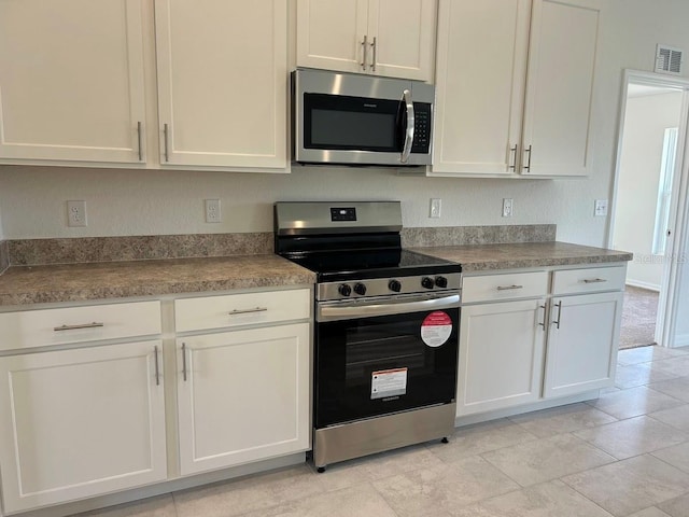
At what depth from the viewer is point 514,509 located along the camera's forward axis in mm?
2133

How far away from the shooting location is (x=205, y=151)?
7.29 feet

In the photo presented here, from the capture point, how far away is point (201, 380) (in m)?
2.09

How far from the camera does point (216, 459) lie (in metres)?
2.18

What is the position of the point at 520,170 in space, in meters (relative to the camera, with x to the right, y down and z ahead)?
(1.02, -0.51, 2.95)

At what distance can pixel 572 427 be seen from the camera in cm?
288

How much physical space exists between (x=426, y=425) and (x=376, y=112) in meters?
1.58

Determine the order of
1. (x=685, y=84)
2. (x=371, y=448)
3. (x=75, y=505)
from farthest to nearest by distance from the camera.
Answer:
(x=685, y=84) → (x=371, y=448) → (x=75, y=505)

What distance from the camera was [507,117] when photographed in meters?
2.87

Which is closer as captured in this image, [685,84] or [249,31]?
[249,31]

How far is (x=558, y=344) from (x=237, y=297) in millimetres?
1867

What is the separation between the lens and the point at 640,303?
5.65 metres

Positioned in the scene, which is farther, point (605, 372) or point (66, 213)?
point (605, 372)

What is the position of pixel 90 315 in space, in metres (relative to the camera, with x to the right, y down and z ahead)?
(-0.93, 0.21, 1.88)

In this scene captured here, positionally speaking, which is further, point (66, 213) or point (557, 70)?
point (557, 70)

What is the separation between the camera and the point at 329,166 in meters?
2.77

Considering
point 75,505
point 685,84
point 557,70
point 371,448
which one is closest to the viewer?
point 75,505

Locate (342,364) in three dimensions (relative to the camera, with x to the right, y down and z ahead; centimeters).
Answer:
(-1, 48, 231)

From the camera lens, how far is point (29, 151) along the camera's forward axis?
1.96m

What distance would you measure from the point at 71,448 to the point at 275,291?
38.0 inches

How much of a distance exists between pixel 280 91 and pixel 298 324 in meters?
1.06

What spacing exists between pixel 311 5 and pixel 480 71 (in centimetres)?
100

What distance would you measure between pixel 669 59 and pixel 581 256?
6.53ft
